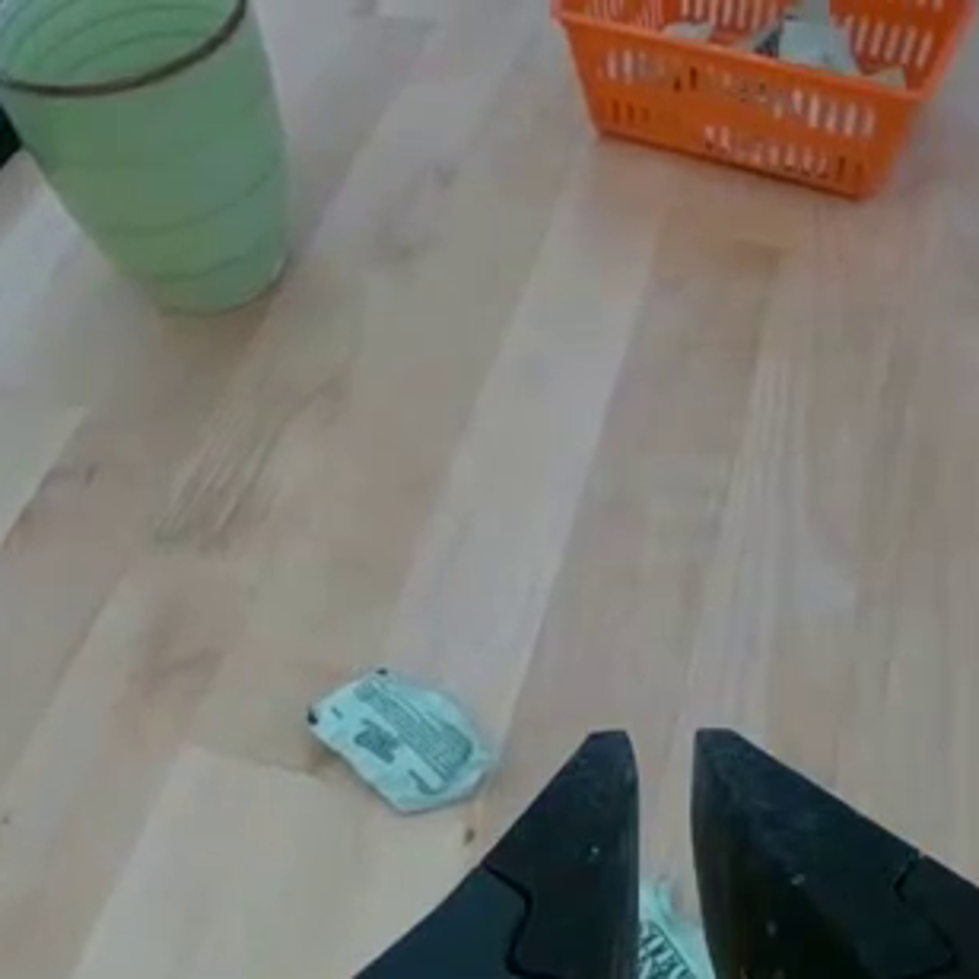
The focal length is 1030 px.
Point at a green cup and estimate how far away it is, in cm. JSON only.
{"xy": [179, 195], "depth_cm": 34.3}
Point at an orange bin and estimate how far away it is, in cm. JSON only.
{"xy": [808, 125], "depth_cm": 38.8}
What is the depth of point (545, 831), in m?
0.08
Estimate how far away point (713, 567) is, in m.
0.33
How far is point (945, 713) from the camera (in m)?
0.29
